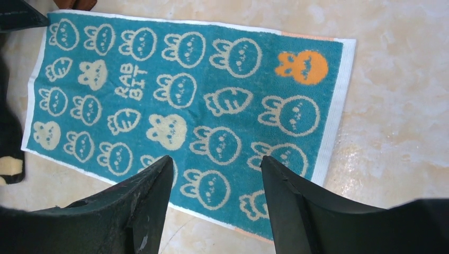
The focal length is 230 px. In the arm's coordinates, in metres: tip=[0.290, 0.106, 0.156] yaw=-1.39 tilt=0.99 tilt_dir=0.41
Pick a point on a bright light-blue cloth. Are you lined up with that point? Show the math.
Bright light-blue cloth: at (212, 94)
Spot straight below the gripper: (256, 154)
Gap right in the picture ~ -0.057 m
Gap up in the picture ~ 0.077 m
Picture right, in the arm's axes = (cos(yaw), sin(yaw)) = (cos(-1.39), sin(-1.39)) = (0.180, -0.984)
Picture up, in the arm's axes = (-sin(yaw), cos(yaw)) = (0.984, 0.180)
Move = gap right * picture right + gap up * picture up = -0.057 * (0.180, -0.984) + 0.077 * (0.984, 0.180) = (0.066, 0.070) m
Goal = tip + move = (0.290, 0.106) + (0.066, 0.070) = (0.356, 0.176) m
Length of the move = sqrt(0.066**2 + 0.070**2) = 0.096 m
Lined up (within 0.02 m)? 0.096 >= 0.02, so no
